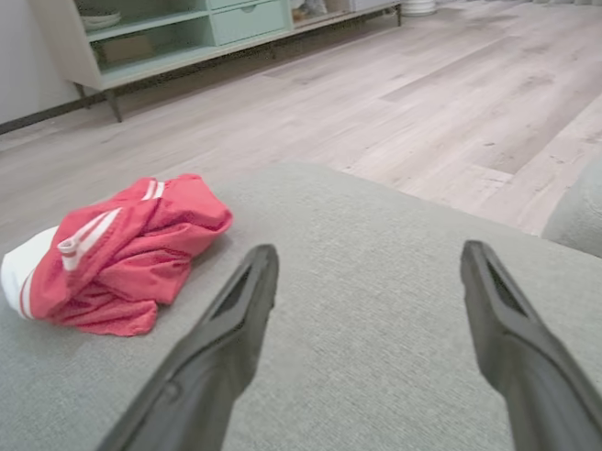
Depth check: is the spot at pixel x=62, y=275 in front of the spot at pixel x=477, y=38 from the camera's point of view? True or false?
true
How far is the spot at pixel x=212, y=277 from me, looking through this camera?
40.3 cm
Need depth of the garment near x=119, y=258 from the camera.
37.7 cm
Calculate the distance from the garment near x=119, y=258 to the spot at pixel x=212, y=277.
7.3 cm
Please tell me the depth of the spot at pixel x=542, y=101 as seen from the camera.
158.0 cm
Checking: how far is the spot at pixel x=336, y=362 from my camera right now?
29.7 cm
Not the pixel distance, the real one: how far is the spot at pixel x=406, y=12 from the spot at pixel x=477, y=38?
86.9 cm
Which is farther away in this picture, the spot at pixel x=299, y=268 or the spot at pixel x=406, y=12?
the spot at pixel x=406, y=12
